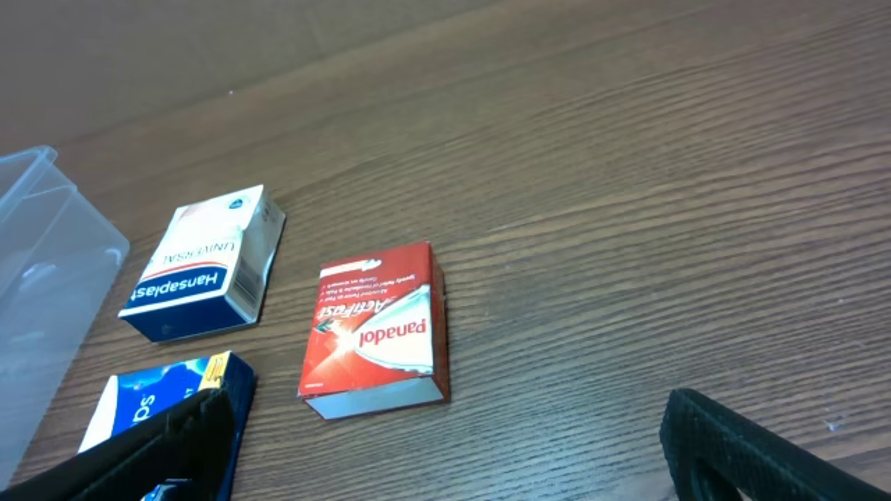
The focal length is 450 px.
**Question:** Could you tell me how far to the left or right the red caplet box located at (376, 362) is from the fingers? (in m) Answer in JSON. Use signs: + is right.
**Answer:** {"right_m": -0.03}

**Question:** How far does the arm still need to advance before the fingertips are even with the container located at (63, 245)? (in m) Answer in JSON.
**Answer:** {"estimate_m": 0.23}

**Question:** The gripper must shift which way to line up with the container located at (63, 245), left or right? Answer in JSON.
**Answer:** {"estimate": "left"}

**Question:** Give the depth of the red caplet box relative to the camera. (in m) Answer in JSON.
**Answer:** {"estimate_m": 0.22}

